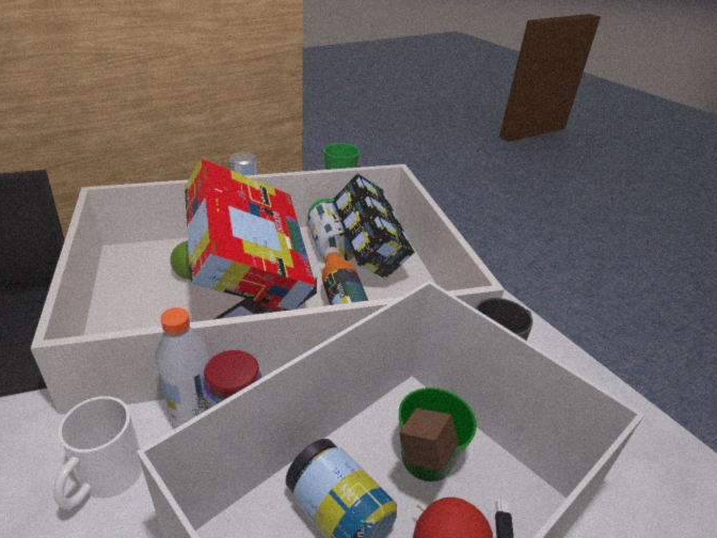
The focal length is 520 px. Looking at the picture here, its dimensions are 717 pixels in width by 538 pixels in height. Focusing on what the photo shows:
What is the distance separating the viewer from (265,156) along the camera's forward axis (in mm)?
1441

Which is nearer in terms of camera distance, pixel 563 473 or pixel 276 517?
pixel 276 517

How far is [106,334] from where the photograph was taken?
597 millimetres

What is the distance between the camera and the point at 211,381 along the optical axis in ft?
1.715

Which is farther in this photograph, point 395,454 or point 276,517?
point 395,454

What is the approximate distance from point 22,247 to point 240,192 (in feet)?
1.183

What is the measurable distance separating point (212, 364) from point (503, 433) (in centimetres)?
36.2

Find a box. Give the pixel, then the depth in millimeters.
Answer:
(371,227), 832 millimeters

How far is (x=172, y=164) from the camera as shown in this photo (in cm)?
130.6

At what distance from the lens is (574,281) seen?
243.5 cm

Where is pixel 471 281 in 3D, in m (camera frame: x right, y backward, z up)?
(0.167, -0.792, -0.018)

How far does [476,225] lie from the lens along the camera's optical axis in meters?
2.774

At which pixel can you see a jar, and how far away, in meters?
(339, 493), 0.513 meters

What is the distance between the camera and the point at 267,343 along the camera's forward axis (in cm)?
66.5

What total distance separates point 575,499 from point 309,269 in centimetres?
42.7

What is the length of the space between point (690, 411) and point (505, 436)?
62.06 inches

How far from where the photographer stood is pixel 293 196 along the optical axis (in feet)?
3.253

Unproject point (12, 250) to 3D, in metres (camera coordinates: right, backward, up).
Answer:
(-0.542, -0.772, 0.029)
